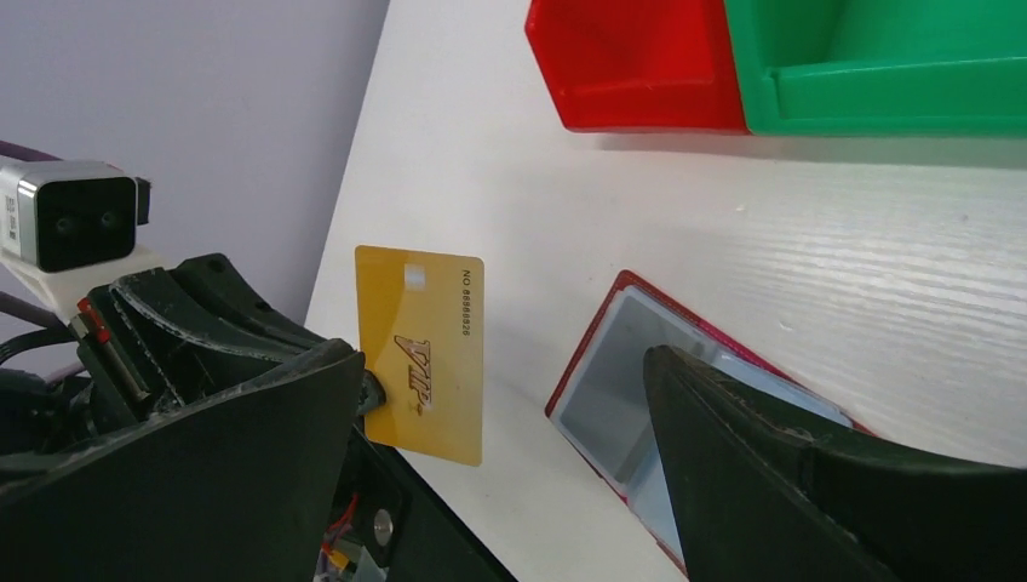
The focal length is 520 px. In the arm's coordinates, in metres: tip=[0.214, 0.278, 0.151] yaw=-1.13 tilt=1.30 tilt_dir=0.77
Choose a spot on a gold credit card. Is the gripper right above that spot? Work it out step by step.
Gold credit card: pixel (418, 287)
Going straight down, the gripper lands at: (743, 384)
Offset right in the picture ≈ -0.053 m
Offset up in the picture ≈ 0.031 m
Picture right, in the arm's axes = (cos(yaw), sin(yaw)) = (cos(-1.13), sin(-1.13)) = (0.427, -0.904)
Picture up, in the arm's axes = (-sin(yaw), cos(yaw)) = (0.904, 0.427)
Move = offset right × picture right + offset up × picture up = -0.053 × (0.427, -0.904) + 0.031 × (0.904, 0.427) = (0.005, 0.061) m
New position = tip + move = (0.214, 0.278) + (0.005, 0.061) = (0.219, 0.339) m
Distance to move = √(0.005² + 0.061²) = 0.061 m
Lined up (within 0.02 m)? 0.061 ≥ 0.02, so no
